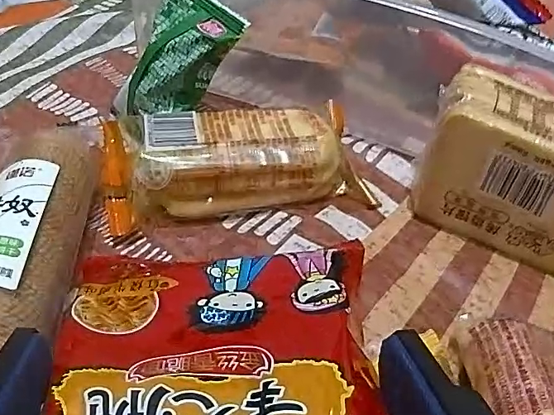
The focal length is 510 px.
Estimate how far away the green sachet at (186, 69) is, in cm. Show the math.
Actual size ≈ 3.1 cm
Edge pixels: (146, 45), (209, 83)
Size in pixels = √((209 − 146)² + (83 − 45)²) = 74 px
Depth = focal length × actual size / size in pixels = 510 × 3.1 / 74 = 21.4 cm
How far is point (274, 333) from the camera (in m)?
0.116
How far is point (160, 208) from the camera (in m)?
0.181
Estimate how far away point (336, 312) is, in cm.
11.9
